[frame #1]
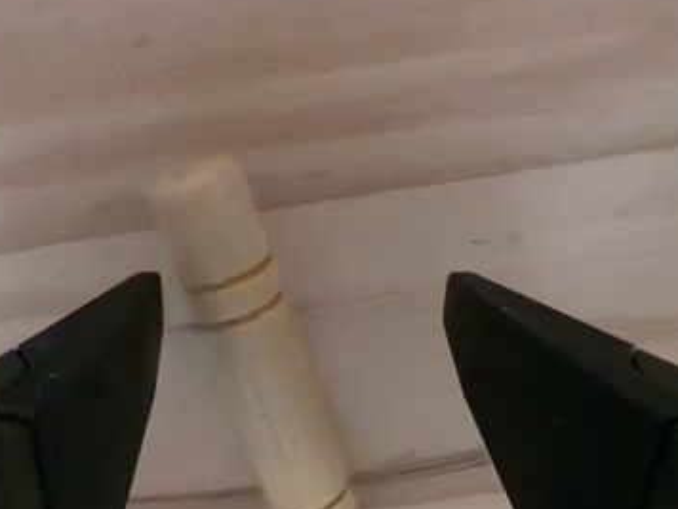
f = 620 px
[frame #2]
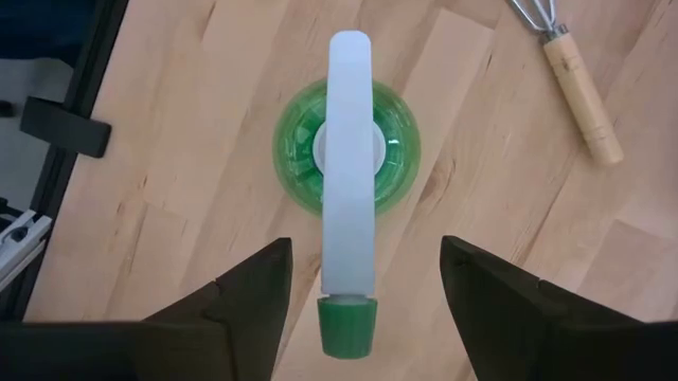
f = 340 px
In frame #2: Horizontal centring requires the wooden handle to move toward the left.
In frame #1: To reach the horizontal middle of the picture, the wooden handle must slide right.
